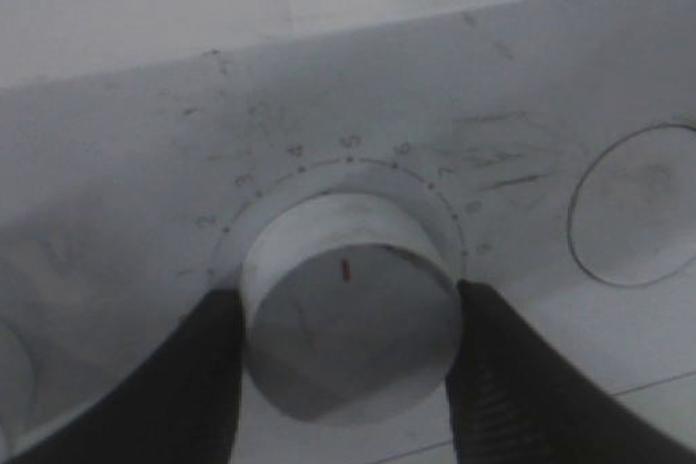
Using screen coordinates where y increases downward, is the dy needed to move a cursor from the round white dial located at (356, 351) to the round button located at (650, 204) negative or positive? negative
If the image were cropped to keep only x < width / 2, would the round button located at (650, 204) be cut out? yes
